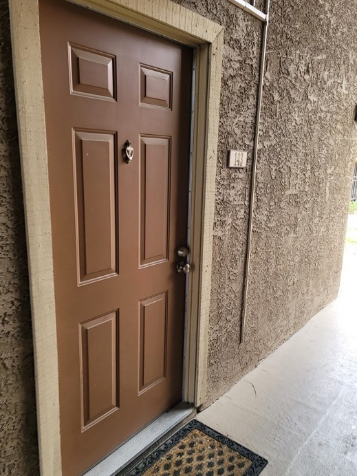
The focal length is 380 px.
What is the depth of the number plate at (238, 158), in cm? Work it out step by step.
Edges: (228, 158), (247, 158)
True size ≈ 11.1 cm
Size in the image = 247 - 228 = 19 px
Distance from the camera = focal length × true size / size in the image = 380 × 11.1 / 19 = 222.0 cm
